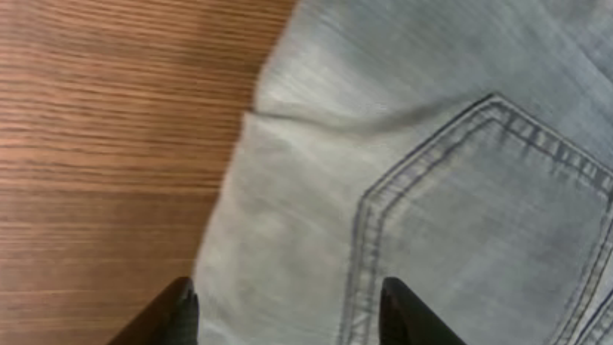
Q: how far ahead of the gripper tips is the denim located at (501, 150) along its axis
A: about 5.1 inches
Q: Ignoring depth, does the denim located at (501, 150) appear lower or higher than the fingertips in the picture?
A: higher
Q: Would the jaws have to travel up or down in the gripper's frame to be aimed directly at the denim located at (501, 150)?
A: down
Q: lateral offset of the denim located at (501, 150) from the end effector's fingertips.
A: right: 3.9 inches
